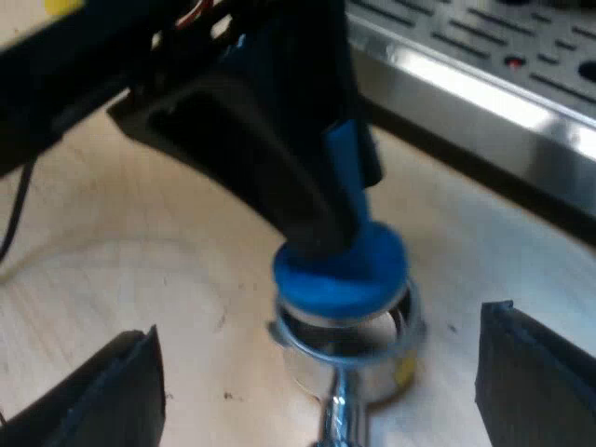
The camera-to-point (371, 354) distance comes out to 0.208 m.
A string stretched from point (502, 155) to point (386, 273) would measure 0.123 m.
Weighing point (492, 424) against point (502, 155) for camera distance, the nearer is point (492, 424).
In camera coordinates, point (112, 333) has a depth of 0.280 m.
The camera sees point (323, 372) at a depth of 0.221 m.
